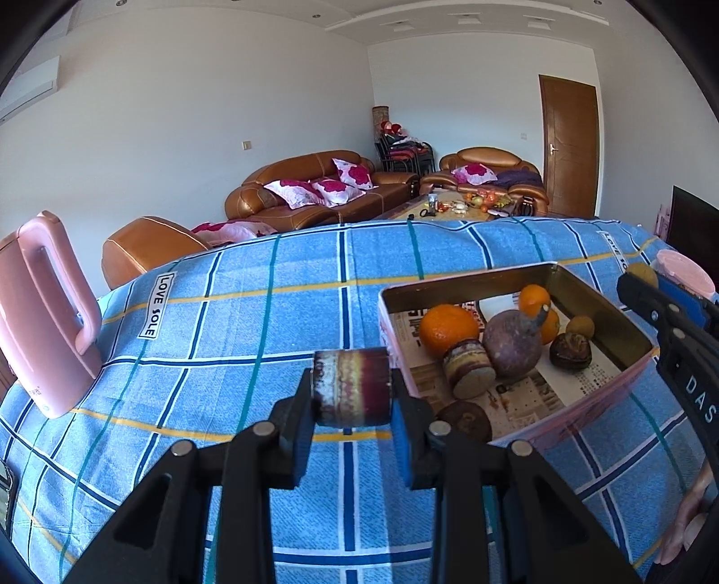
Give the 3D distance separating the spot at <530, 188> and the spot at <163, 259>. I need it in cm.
Best guess: 326 centimetres.
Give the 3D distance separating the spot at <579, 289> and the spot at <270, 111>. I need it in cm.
Best guess: 305 centimetres.
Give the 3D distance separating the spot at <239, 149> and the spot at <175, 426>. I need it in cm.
Best guess: 267 centimetres.
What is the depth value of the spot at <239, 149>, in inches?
About 83 inches from the camera.
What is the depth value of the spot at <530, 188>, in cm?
I'd say 234 centimetres.
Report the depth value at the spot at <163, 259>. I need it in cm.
Around 82 centimetres.
